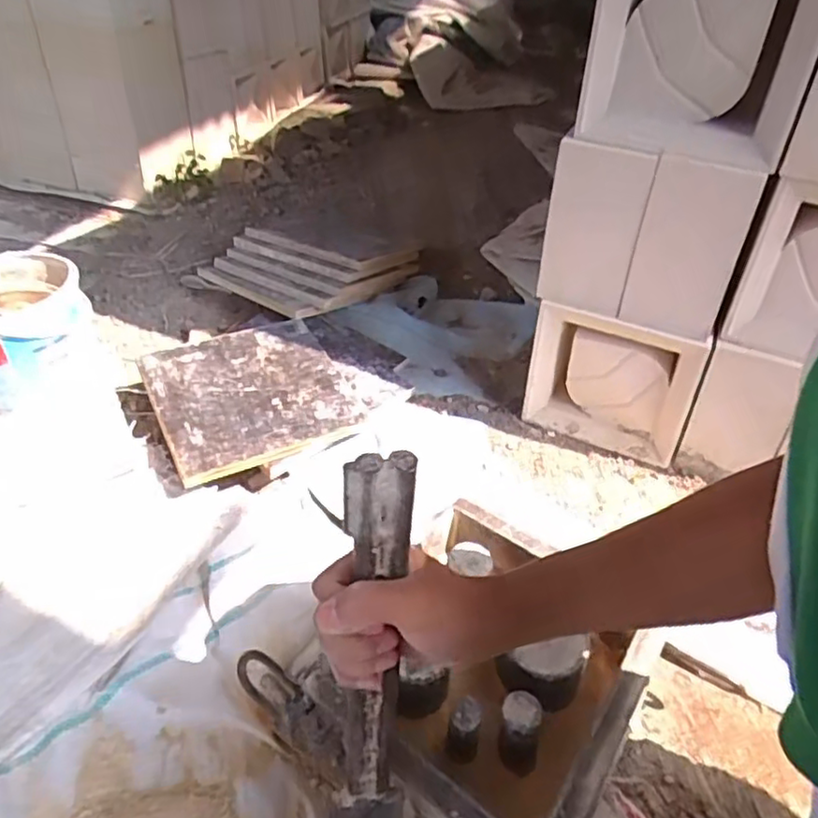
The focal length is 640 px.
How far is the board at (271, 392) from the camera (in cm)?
90.2
